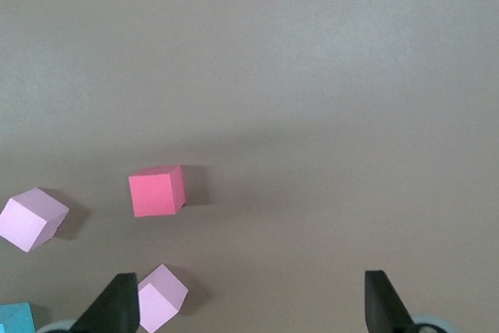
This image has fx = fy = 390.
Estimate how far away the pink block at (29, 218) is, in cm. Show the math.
Physical size: about 7.7 cm
Endpoints: (7, 204), (53, 234)
Size in the image = sqrt((53 - 7)^2 + (234 - 204)^2) = 55 px
Depth = focal length * physical size / size in the image = 390 * 7.7 / 55 = 54.6 cm
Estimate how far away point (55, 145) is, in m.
0.599
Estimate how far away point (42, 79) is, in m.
0.582
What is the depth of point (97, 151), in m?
0.597
